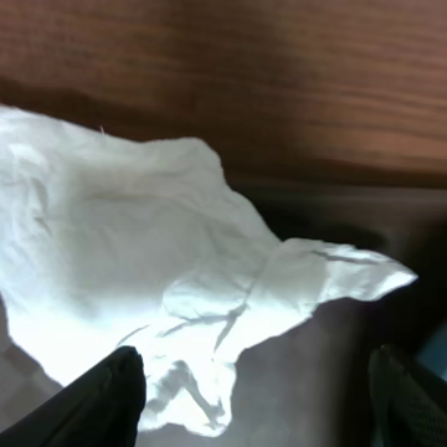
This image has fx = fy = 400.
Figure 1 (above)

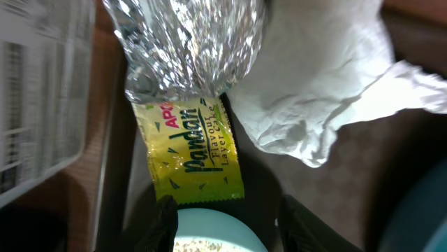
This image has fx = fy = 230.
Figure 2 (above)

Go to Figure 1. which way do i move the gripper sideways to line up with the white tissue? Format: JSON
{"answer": "left"}
